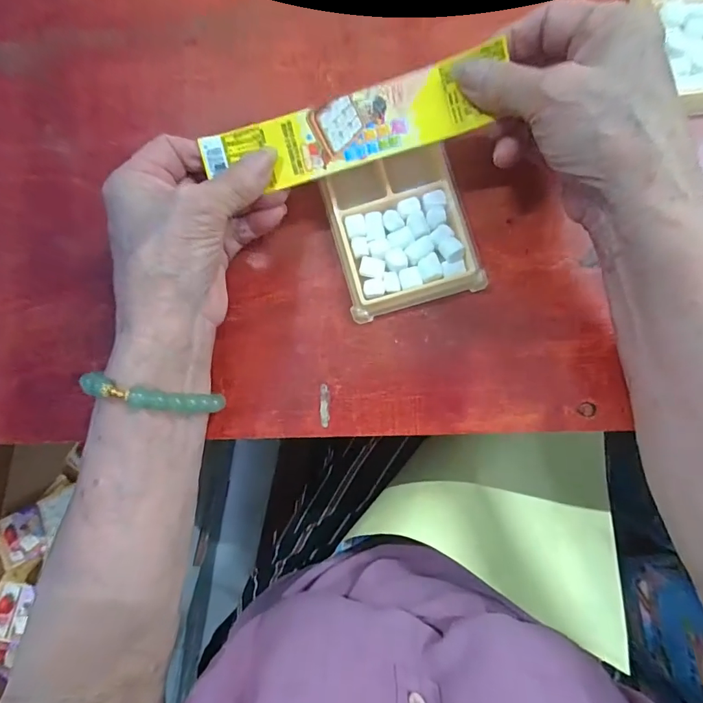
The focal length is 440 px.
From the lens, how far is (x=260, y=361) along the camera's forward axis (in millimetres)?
264

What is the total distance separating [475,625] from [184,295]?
0.257m

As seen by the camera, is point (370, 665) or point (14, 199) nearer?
point (370, 665)

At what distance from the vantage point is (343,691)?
8.68 inches

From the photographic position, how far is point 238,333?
0.264m

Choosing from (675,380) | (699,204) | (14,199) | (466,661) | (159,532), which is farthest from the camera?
(14,199)

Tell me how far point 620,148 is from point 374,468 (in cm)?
33.6

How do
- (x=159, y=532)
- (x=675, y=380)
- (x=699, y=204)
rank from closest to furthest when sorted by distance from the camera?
(x=699, y=204) → (x=675, y=380) → (x=159, y=532)

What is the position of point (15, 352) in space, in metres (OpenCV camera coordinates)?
(-0.220, 0.001, 0.284)

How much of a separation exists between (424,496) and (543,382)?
0.435 ft

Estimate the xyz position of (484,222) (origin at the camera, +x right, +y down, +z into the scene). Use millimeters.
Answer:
(79, -77, 261)

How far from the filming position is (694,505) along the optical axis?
0.661 feet

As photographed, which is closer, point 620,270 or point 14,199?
point 620,270

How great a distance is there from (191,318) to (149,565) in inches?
5.09

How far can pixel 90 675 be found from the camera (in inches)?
8.40

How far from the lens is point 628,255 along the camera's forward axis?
0.193 meters

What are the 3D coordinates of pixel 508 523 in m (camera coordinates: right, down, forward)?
(0.124, 0.136, 0.344)

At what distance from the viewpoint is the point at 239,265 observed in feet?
0.881

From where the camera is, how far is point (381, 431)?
0.846ft

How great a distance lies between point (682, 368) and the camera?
19.1cm

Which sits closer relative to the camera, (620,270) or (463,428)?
(620,270)

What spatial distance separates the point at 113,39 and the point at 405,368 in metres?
0.297

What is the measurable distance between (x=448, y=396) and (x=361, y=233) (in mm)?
109
